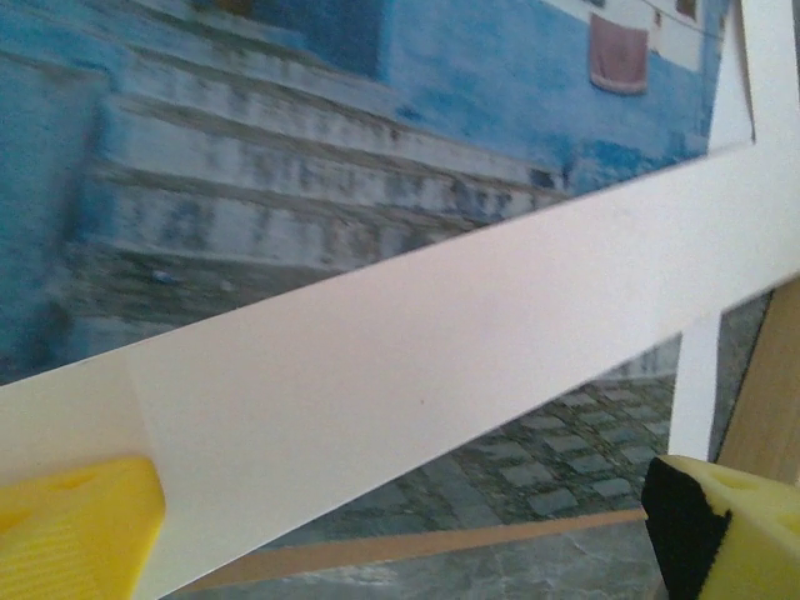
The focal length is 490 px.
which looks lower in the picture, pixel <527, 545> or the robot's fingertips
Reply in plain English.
Pixel <527, 545> is lower in the picture.
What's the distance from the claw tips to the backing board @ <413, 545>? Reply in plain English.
The backing board @ <413, 545> sits 1.5 inches from the gripper's fingertips.
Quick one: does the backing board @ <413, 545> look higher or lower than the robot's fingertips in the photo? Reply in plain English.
The backing board @ <413, 545> is lower in the photo.
